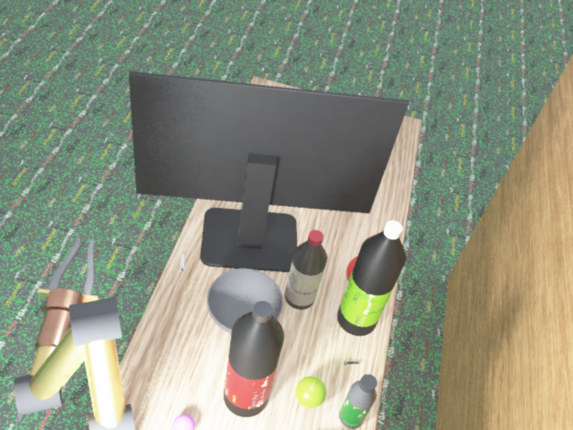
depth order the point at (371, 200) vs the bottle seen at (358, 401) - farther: point at (371, 200)
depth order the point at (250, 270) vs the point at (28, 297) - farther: point at (28, 297)
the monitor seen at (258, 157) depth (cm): 126
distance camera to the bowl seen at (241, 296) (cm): 137
